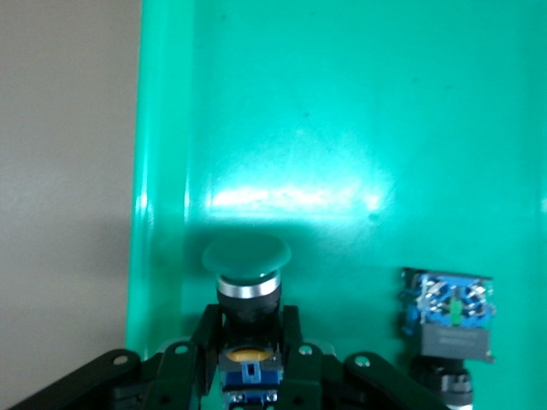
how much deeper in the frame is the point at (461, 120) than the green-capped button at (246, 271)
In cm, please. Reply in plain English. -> About 6.1 centimeters further away.
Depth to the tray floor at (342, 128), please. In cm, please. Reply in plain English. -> It's 19.1 centimeters away.
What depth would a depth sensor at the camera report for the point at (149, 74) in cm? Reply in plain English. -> I'd say 17.4 centimeters.
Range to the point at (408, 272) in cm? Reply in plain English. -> It's about 18.2 centimeters away.
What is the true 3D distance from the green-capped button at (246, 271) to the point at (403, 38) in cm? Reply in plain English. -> That's roughly 16.4 centimeters.
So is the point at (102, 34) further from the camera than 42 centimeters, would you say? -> No.
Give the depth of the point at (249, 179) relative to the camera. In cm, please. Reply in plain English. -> It's 18.8 centimeters away.
